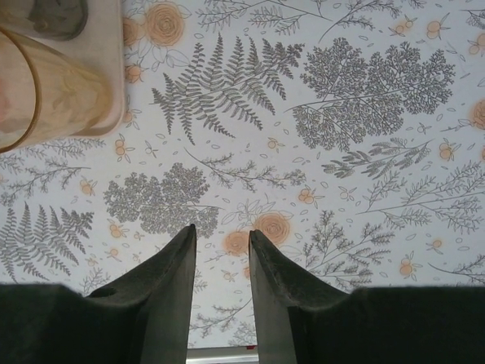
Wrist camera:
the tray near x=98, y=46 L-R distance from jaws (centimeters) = 12.8 left
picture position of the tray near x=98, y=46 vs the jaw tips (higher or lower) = higher
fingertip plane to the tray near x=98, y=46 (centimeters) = 23.7
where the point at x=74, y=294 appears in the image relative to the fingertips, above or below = below
